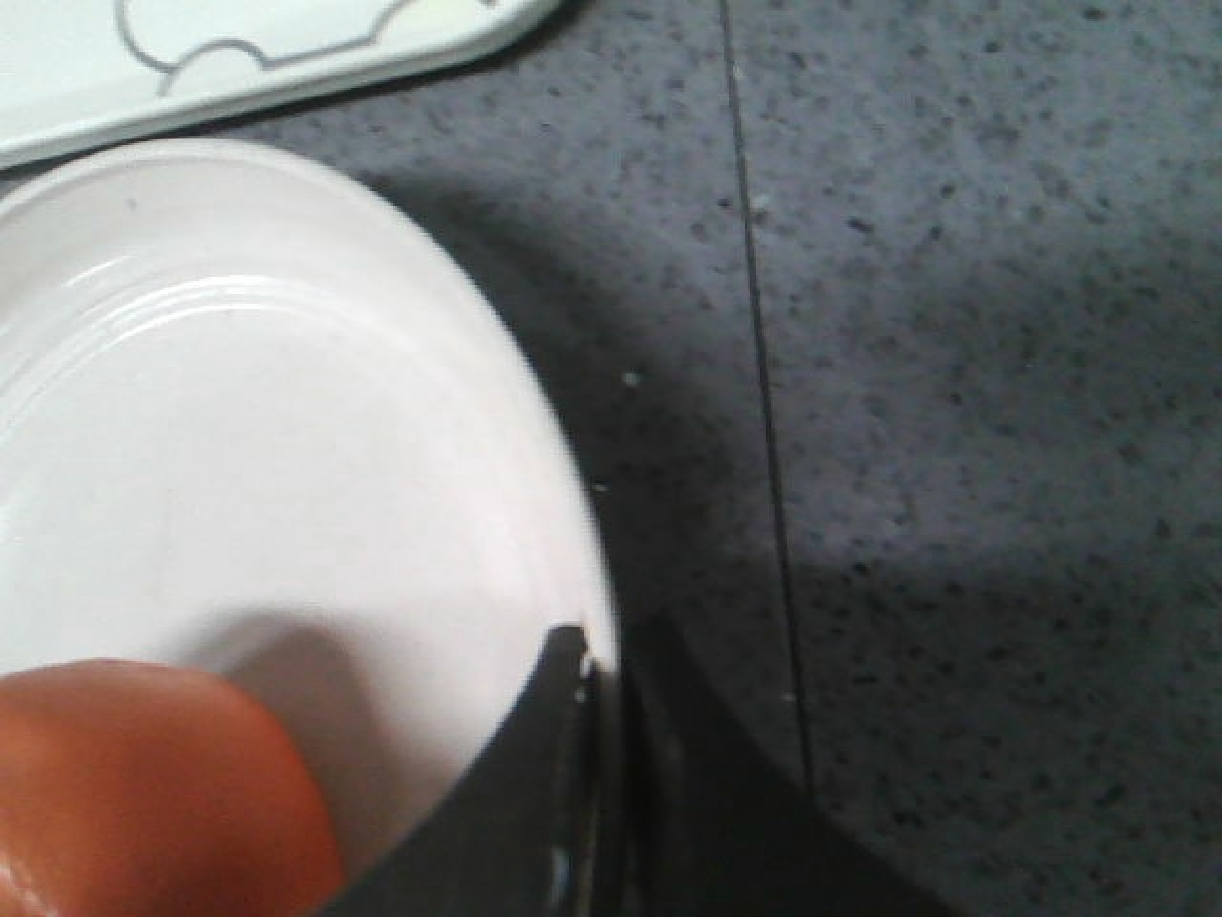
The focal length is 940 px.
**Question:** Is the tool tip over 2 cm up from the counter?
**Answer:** yes

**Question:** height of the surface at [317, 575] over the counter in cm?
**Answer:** 2.2 cm

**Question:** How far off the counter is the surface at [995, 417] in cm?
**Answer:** 0.0 cm

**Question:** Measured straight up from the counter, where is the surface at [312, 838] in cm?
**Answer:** 3.1 cm

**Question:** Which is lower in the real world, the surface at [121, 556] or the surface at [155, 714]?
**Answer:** the surface at [121, 556]

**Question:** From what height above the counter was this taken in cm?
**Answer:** 15.5 cm

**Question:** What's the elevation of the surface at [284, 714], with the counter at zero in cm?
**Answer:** 2.1 cm

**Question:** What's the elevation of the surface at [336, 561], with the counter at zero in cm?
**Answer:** 2.2 cm

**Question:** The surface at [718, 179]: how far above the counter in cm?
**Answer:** 0.0 cm

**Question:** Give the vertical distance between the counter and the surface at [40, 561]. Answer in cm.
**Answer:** 1.9 cm

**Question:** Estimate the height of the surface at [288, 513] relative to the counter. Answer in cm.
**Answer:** 2.1 cm

